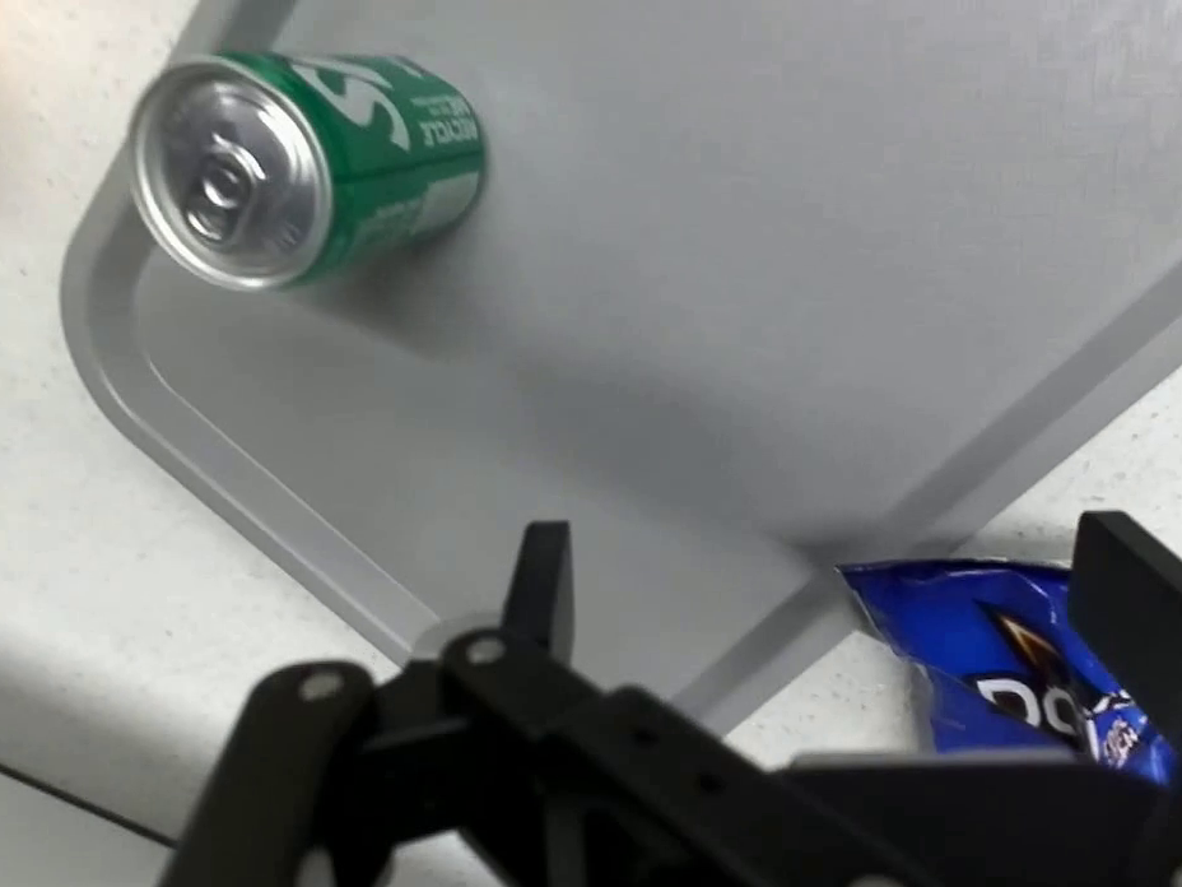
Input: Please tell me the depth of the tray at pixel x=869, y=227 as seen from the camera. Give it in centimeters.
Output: 30.1
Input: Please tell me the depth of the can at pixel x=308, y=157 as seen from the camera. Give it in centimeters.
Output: 22.1
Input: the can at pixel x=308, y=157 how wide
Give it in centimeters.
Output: 5.5
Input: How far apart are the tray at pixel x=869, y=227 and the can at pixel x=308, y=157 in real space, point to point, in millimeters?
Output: 171
